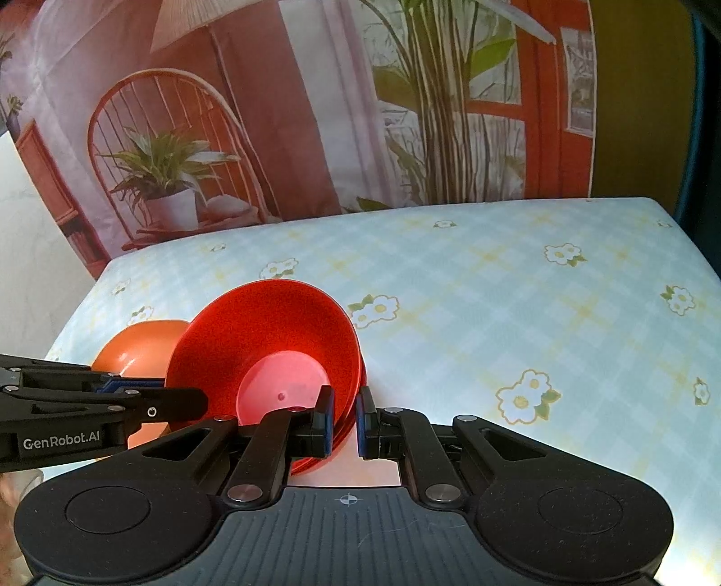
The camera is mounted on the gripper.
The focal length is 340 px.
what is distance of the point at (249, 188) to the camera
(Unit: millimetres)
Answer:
518 millimetres
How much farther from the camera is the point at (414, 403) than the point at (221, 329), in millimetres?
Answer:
40 millimetres
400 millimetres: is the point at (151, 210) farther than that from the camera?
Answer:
Yes
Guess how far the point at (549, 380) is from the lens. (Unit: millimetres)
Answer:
201 millimetres
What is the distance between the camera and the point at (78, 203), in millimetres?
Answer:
600 millimetres
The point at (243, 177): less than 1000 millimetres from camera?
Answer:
Yes
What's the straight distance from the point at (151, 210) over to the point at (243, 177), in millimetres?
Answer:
243 millimetres
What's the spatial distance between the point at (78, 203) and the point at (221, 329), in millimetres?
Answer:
778 millimetres
